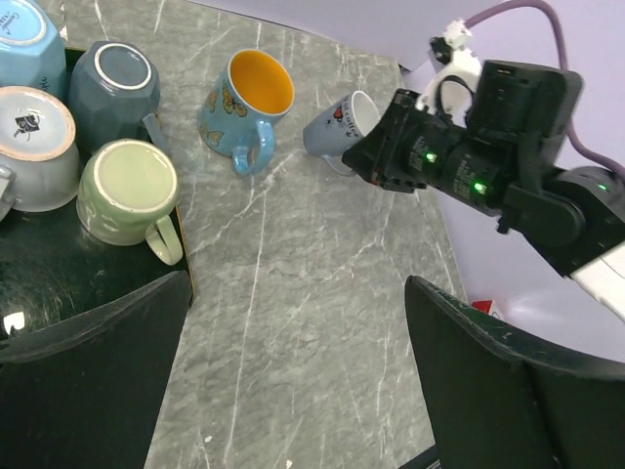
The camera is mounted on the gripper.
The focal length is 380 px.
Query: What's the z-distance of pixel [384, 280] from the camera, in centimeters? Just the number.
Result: 61.4
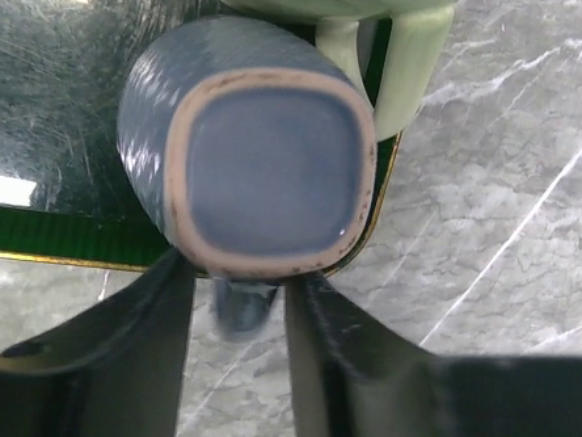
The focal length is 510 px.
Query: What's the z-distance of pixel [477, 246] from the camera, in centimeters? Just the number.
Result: 24.2
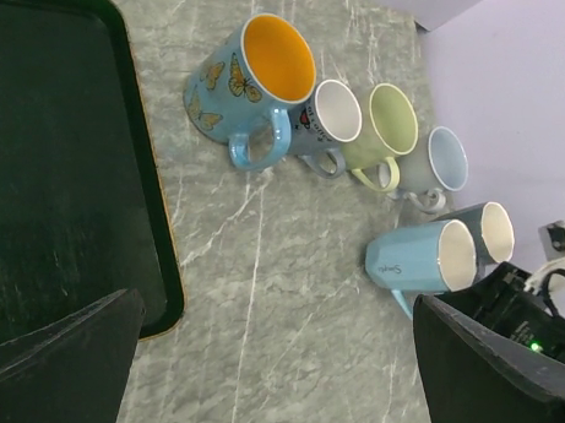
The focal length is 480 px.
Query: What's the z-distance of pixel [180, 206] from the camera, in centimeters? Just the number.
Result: 47.5
